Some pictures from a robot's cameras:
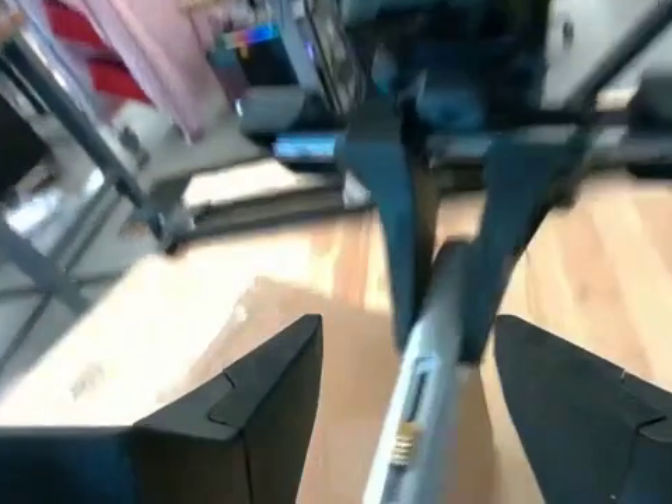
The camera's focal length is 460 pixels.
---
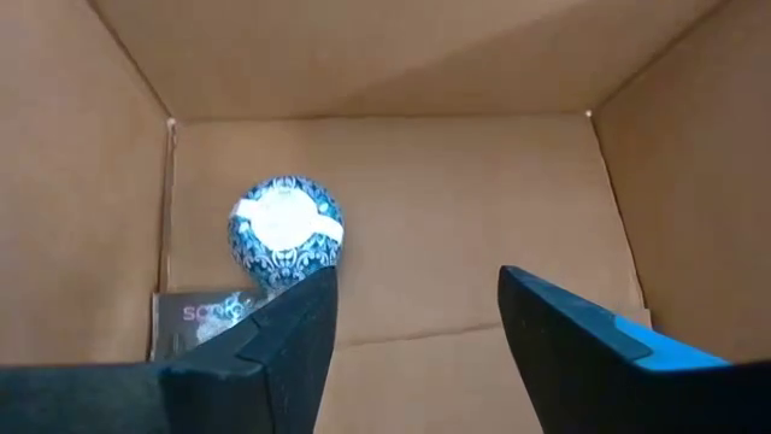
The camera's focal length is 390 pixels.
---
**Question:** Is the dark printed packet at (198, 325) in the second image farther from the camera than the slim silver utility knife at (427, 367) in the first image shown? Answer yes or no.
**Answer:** Yes

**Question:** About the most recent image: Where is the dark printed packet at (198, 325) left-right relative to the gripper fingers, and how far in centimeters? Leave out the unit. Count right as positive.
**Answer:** -11.9

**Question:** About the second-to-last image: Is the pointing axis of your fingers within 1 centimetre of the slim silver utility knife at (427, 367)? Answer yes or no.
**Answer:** No

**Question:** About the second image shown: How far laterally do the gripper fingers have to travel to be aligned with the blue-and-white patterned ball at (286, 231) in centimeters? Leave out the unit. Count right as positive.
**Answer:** -6.1

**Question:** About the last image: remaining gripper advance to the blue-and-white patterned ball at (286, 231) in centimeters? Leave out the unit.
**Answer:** 8.6

